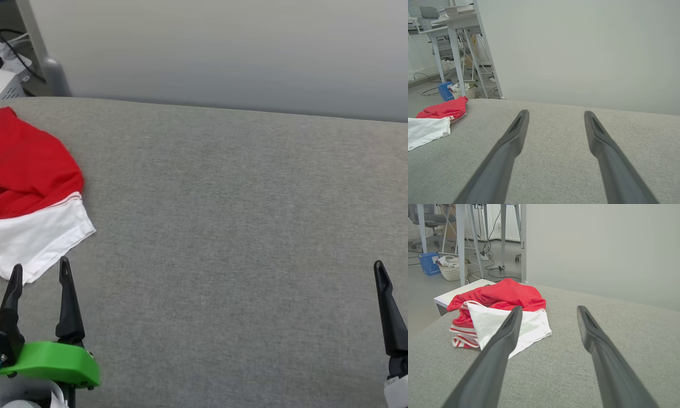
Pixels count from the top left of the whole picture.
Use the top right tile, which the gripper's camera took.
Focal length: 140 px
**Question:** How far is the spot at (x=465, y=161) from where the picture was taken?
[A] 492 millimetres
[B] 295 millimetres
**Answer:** B

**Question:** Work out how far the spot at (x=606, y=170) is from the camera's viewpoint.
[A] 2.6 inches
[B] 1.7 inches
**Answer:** A

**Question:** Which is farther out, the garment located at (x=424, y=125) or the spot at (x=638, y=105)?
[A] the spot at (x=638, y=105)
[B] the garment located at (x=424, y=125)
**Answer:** A

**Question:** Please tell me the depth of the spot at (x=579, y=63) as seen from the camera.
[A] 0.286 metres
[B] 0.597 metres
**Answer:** B

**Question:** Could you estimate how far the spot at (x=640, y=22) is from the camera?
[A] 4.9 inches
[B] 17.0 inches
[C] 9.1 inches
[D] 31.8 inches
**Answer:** B

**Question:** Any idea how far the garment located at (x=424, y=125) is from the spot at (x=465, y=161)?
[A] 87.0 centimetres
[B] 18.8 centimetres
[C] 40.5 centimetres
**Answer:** B

